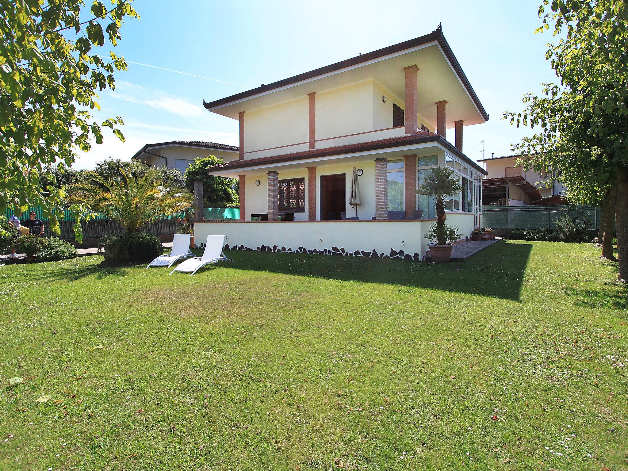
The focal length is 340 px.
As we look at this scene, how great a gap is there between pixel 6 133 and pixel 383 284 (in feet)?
22.0

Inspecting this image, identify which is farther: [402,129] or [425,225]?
[402,129]

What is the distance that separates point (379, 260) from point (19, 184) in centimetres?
965

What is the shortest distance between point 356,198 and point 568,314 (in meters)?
10.00

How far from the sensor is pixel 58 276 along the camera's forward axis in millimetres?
9406

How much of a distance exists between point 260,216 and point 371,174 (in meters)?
5.81

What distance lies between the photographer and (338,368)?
3.56 m

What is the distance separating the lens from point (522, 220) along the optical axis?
21000mm

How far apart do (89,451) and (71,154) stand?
2.49 m

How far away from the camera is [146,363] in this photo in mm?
3715

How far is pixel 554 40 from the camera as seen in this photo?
757 cm

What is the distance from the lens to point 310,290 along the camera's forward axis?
718 cm

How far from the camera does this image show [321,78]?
13914 millimetres

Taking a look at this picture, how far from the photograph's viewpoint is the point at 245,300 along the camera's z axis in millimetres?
6465

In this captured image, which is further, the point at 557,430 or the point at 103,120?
the point at 103,120

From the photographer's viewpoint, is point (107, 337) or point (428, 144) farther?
point (428, 144)

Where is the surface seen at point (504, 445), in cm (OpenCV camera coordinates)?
(134, 148, 239)

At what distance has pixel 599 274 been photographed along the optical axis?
8.61m

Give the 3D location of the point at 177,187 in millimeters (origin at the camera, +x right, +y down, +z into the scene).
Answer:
(-5685, -1980, 14102)

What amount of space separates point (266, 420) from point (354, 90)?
1442cm

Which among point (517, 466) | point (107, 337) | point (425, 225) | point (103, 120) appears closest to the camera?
point (517, 466)

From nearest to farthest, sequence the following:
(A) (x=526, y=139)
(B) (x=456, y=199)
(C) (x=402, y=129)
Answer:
(A) (x=526, y=139) < (C) (x=402, y=129) < (B) (x=456, y=199)

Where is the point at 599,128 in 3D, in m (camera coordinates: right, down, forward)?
(5.73, -2.15, 6.83)
